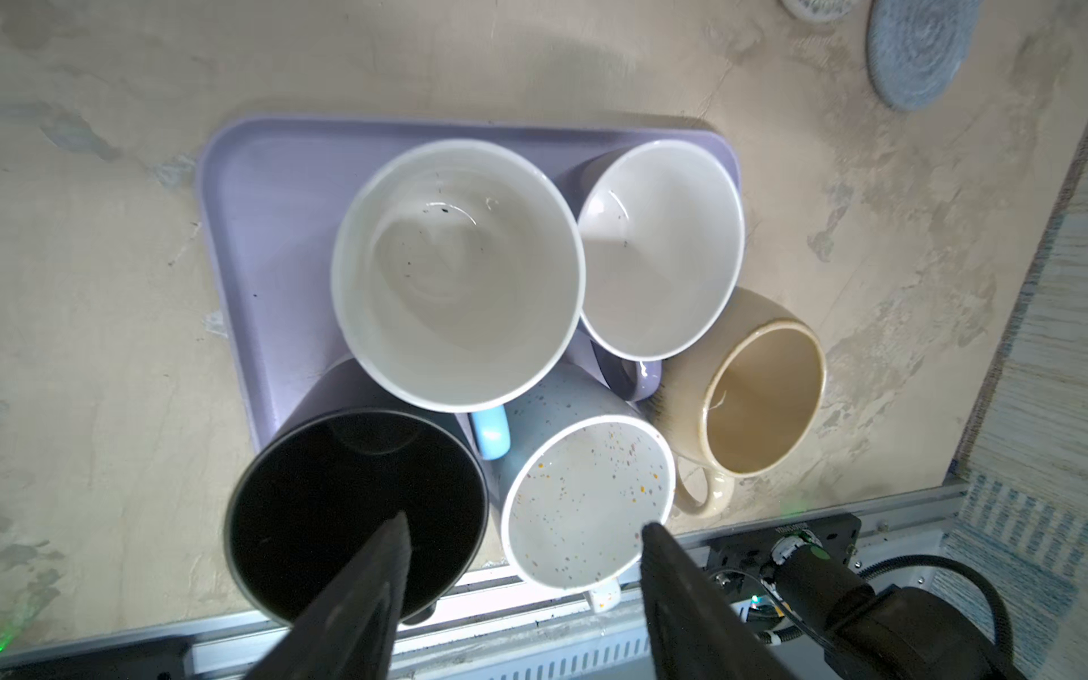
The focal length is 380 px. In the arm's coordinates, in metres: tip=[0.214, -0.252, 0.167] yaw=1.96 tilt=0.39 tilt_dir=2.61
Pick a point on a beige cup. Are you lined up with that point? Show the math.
Beige cup: pixel (734, 402)
Going straight down, the gripper lands at: (475, 441)
Gap right in the picture ≈ 0.177 m
Gap up in the picture ≈ -0.028 m (measured in the arm's xy plane; from this camera angle, the point appears above the landing spot)
Picture right, in the arm's axes = (cos(yaw), sin(yaw)) = (cos(1.96), sin(1.96)) = (-0.379, 0.925)
Picture up, in the arm's axes = (-sin(yaw), cos(yaw)) = (-0.925, -0.379)
Move = gap right × picture right + gap up × picture up = 0.177 × (-0.379, 0.925) + (-0.028) × (-0.925, -0.379) = (-0.041, 0.174) m
Target = tip + move = (0.214, -0.252) + (-0.041, 0.174) = (0.173, -0.078) m
Distance to move = √((-0.041)² + 0.174²) = 0.179 m
Lined up (within 0.02 m)? 0.179 ≥ 0.02, so no
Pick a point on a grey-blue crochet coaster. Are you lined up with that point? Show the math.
Grey-blue crochet coaster: pixel (919, 32)
Going straight down, the gripper lands at: (475, 441)
Gap right in the picture ≈ 0.352 m
Gap up in the picture ≈ 0.203 m
Picture right, in the arm's axes = (cos(yaw), sin(yaw)) = (cos(1.96), sin(1.96)) = (-0.379, 0.925)
Picture up, in the arm's axes = (-sin(yaw), cos(yaw)) = (-0.925, -0.379)
Move = gap right × picture right + gap up × picture up = 0.352 × (-0.379, 0.925) + 0.203 × (-0.925, -0.379) = (-0.321, 0.249) m
Target = tip + move = (0.214, -0.252) + (-0.321, 0.249) = (-0.107, -0.003) m
Distance to move = √((-0.321)² + 0.249²) = 0.406 m
Lined up (within 0.02 m)? 0.406 ≥ 0.02, so no
